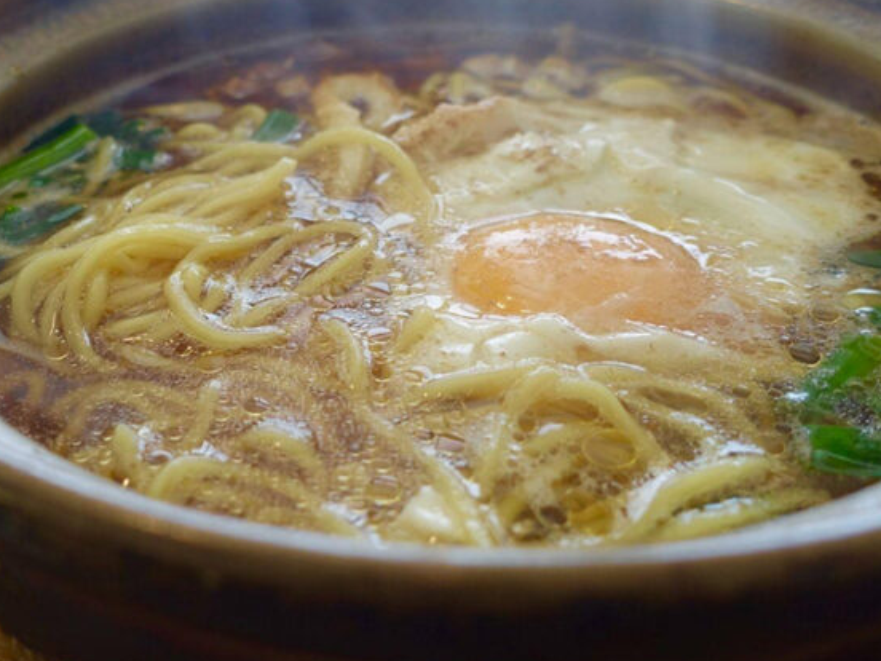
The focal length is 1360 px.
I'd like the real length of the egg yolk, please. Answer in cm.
4.2 centimetres
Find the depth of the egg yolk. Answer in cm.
22.6 centimetres
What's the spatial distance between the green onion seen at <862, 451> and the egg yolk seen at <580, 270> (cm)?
5.6 centimetres
